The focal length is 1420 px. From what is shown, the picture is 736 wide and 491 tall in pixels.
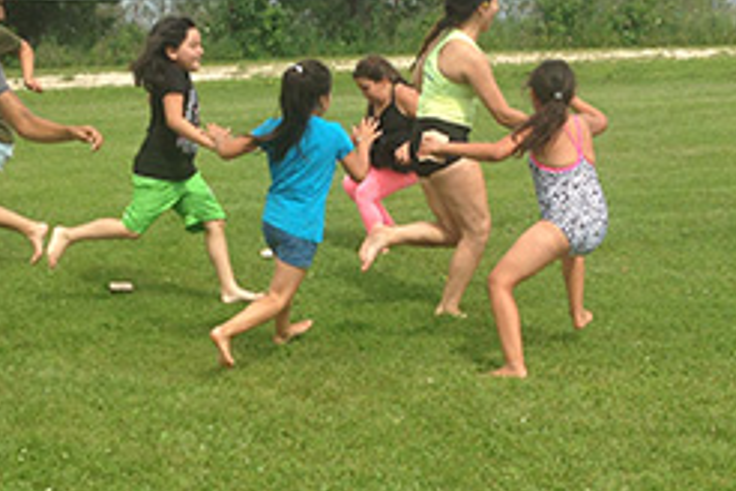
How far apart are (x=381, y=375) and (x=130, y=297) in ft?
7.58

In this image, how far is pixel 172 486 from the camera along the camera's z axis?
5.24 meters

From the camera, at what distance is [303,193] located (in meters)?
6.93

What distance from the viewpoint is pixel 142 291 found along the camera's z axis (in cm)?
864

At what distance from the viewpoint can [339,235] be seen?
10.4 meters

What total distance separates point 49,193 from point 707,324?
6610 mm

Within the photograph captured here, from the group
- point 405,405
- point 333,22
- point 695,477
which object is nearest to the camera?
point 695,477

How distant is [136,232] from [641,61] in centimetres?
1835

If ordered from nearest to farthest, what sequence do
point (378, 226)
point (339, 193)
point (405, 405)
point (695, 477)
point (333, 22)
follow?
1. point (695, 477)
2. point (405, 405)
3. point (378, 226)
4. point (339, 193)
5. point (333, 22)

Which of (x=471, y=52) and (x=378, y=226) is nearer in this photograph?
(x=471, y=52)

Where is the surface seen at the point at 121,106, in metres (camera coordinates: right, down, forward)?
(-3.65, -2.05, 20.98)

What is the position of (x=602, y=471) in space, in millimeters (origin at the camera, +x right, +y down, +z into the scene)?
(880, 848, 5333)

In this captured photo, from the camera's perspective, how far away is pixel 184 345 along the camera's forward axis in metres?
7.34

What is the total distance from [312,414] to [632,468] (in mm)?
1438

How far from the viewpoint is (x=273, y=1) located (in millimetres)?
29315

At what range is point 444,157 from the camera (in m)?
7.34

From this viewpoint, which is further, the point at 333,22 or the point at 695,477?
the point at 333,22

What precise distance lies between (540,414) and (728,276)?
3.06 m

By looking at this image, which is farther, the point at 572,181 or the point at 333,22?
the point at 333,22

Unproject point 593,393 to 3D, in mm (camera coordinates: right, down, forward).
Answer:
(1004, 659, 6328)

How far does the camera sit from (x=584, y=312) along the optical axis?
7.66m

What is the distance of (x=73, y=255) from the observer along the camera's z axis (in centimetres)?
971

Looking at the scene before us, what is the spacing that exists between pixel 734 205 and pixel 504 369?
5.02 meters
